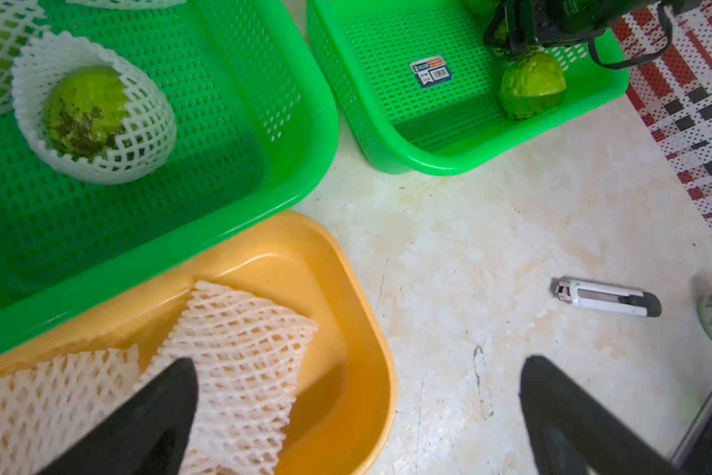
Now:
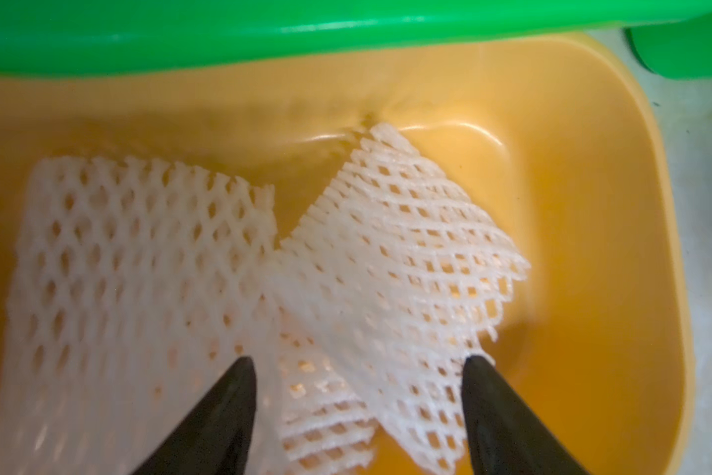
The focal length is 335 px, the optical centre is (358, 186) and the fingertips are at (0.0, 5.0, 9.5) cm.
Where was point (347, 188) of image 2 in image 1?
[184, 327]
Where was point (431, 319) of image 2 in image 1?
[243, 387]
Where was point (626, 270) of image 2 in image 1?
[355, 315]
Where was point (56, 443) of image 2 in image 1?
out of view
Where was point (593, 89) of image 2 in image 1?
[303, 231]
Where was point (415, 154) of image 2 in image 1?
[226, 290]
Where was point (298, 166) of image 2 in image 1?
[154, 324]
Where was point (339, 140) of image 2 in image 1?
[180, 296]
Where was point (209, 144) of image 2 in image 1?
[92, 333]
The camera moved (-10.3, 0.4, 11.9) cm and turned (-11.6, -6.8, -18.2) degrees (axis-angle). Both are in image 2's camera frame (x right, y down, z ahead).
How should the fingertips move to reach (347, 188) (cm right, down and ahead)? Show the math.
Same point in image 1: (184, 327)
Lens distortion: small
Without the rotation = (184, 327) rotated by (11.6, 6.8, 18.2) degrees = (216, 200)
Disparity in x = 216 - 347 = -131 px
Pixels from centre = 216 - 358 = -142 px
Depth = (focal length × move right - pixels from centre × move ahead) / disparity = (335 × (-10.3) - (-142) × 11.9) / (-131) = (-3450.5 - (-1689.8)) / (-131) = -1760.7 / (-131) = 13.4 cm
Right of the camera = (x - centre x) × depth / focal length = (347 - 358) × 13.4 / 335 = -0.4 cm
Down from the camera = (y - centre y) × depth / focal length = (188 - 186) × 13.4 / 335 = 0.1 cm
From the fingertips = (right, down, depth) - fingertips = (-0.4, 0.1, 13.4) - (0.0, 5.0, 9.5) = (-0.4, -4.9, 3.9) cm
If I closed now, would that point be between the fingertips? no
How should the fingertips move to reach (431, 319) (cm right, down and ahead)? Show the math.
Same point in image 1: (243, 387)
Lens distortion: small
Without the rotation = (243, 387) rotated by (11.6, 6.8, 18.2) degrees = (253, 266)
Disparity in x = 253 - 431 = -178 px
Pixels from centre = 253 - 358 = -105 px
Depth = (focal length × move right - pixels from centre × move ahead) / disparity = (335 × (-10.3) - (-105) × 11.9) / (-178) = (-3450.5 - (-1249.5)) / (-178) = -2201 / (-178) = 12.4 cm
Right of the camera ≈ 2.7 cm
Down from the camera ≈ 4.6 cm
From the fingertips = (right, down, depth) - fingertips = (2.7, 4.6, 12.4) - (0.0, 5.0, 9.5) = (2.7, -0.4, 2.9) cm
If I closed now, would that point be between the fingertips? no
